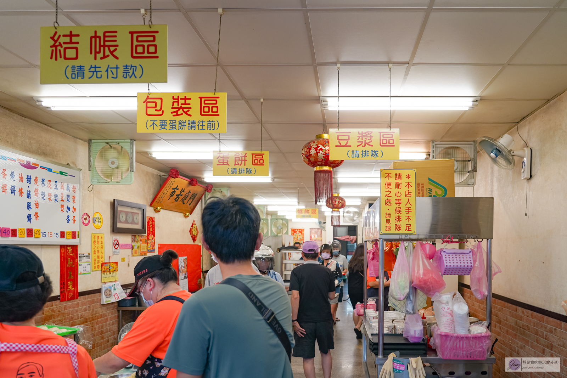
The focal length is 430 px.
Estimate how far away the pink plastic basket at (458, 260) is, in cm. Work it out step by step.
Edges: (440, 261), (472, 261)
Real size ≈ 28.1 cm
Apparent size = 472 − 440 = 32 px
Depth = focal length × real size / apparent size = 430 × 28.1 / 32 = 377.6 cm
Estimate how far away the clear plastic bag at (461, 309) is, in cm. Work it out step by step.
Edges: (458, 291), (462, 333)
Real size ≈ 35.0 cm
Apparent size = √((462 − 458)² + (333 − 291)²) = 42 px
Depth = focal length × real size / apparent size = 430 × 35.0 / 42 = 358.3 cm
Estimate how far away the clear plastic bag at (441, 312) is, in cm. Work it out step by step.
Edges: (444, 293), (445, 331)
Real size ≈ 32.3 cm
Apparent size = √((445 − 444)² + (331 − 293)²) = 38 px
Depth = focal length × real size / apparent size = 430 × 32.3 / 38 = 365.5 cm
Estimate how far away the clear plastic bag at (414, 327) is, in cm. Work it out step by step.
Edges: (417, 312), (417, 342)
Real size ≈ 26.1 cm
Apparent size = 342 − 312 = 30 px
Depth = focal length × real size / apparent size = 430 × 26.1 / 30 = 374.1 cm
